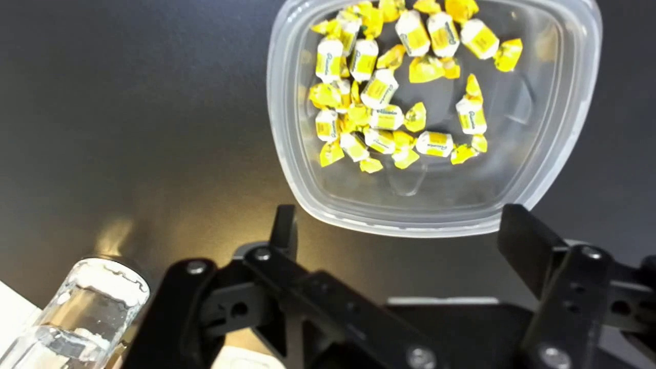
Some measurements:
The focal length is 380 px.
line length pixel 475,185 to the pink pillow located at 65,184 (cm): can't see any pink pillow
box (x, y): 441,189
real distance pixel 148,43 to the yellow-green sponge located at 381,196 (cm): not in view
depth of the candy located at 386,118 (cm): 25.6
